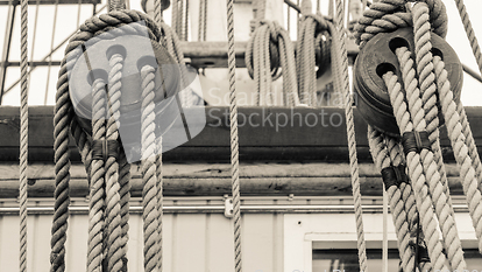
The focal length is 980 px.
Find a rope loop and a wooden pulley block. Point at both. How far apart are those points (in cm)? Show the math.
Rope loop: at (398, 14), depth ≈ 173.5 cm
Wooden pulley block: at (129, 81), depth ≈ 169.2 cm
Gap in the image plane ≈ 48.8 cm
Depth gap = 173.5 - 169.2 = 4.3 cm
Total distance = √(gap in the image plane² + depth gap²) = √(48.8² + 4.3²) = 49.0 cm
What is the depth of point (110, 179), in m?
1.640
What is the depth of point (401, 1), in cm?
172.0
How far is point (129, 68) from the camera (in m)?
1.700
